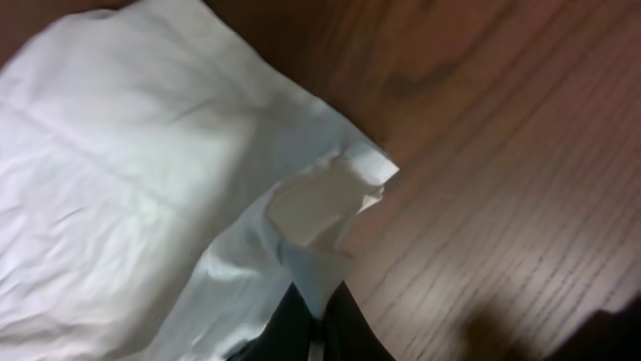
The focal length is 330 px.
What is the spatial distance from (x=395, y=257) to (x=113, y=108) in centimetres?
23.3

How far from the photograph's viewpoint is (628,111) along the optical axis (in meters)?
0.180

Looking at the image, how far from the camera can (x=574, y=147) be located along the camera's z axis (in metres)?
0.188

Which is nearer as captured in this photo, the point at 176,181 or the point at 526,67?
the point at 526,67

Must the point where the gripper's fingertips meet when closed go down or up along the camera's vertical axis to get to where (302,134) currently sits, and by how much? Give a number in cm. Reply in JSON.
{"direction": "up", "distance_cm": 6.5}

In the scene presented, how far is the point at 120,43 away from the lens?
229mm

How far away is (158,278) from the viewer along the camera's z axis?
26.4cm

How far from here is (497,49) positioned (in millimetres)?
190

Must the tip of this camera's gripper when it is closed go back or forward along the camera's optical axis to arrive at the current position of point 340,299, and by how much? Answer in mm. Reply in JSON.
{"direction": "back", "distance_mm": 20}

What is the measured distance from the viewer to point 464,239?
21.0 cm

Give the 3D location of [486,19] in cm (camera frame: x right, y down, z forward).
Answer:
(9.9, -9.3, 18.9)

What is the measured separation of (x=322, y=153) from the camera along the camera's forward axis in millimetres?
221

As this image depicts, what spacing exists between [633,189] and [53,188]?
0.413m

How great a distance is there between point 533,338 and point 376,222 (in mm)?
125

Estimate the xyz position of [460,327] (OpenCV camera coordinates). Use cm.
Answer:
(9.6, 10.0, 21.8)

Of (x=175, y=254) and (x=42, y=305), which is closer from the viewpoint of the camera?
(x=175, y=254)

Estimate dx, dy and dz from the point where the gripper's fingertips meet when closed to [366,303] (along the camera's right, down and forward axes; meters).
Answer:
(0.035, 0.053, 0.136)

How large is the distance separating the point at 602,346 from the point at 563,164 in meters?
0.116

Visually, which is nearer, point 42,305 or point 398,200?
point 398,200

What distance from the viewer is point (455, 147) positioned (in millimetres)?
203

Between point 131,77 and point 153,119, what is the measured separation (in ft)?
0.107

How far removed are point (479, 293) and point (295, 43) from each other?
0.204m

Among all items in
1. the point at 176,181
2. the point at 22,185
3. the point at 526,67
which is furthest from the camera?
the point at 22,185

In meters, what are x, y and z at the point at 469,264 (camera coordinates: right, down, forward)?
(0.099, 0.055, 0.211)

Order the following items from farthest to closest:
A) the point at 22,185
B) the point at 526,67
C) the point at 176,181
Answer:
the point at 22,185 > the point at 176,181 > the point at 526,67

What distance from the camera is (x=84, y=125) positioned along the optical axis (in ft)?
0.829

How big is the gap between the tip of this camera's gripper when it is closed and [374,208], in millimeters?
131
